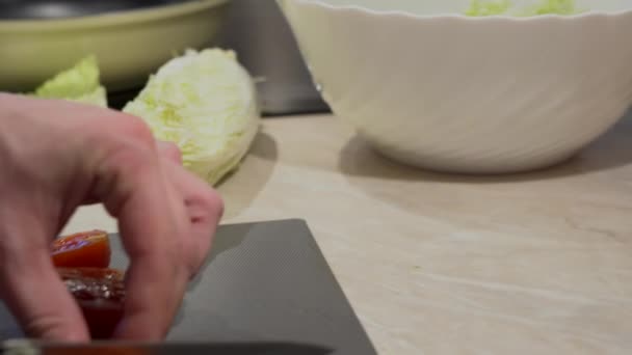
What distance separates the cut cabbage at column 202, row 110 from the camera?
about 825 millimetres
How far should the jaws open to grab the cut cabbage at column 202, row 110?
about 85 millimetres
